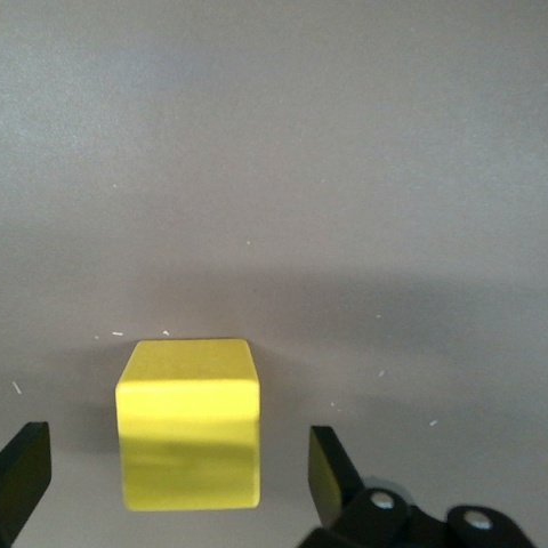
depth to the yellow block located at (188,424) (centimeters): 16
